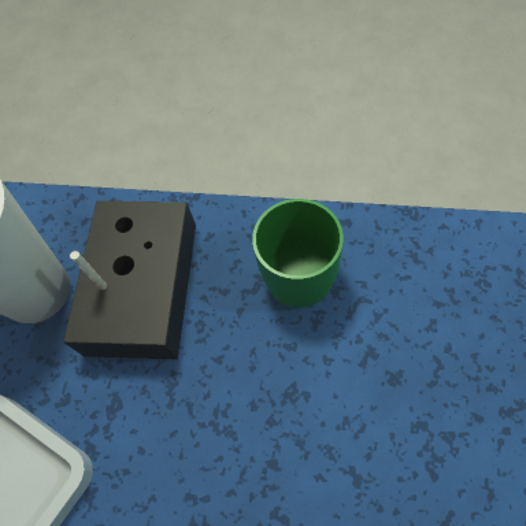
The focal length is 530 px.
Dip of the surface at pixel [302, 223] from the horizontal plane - 87 deg
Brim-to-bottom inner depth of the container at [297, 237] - 5 cm
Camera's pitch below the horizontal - 64 deg
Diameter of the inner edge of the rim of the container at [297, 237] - 5 cm
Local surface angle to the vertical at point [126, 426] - 90 deg
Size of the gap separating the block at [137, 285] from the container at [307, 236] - 5 cm
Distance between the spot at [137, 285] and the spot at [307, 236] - 12 cm
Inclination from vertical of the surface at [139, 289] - 90 deg
